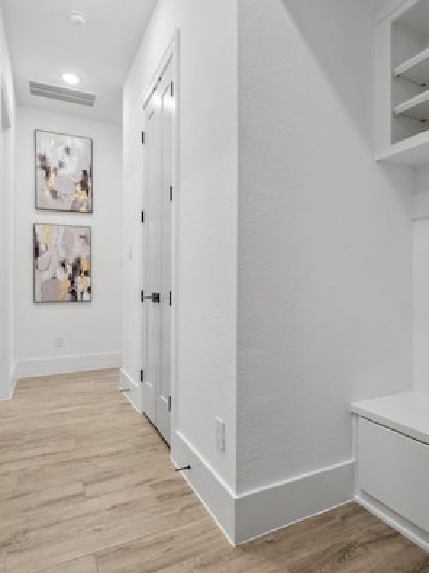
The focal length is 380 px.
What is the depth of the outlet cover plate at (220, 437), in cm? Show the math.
Edges: (220, 417), (220, 453)
Physical span ≈ 15.4 cm
Apparent span = 453 - 417 = 36 px
Distance from the camera = focal length * physical span / apparent span = 380 * 15.4 / 36 = 162.6 cm
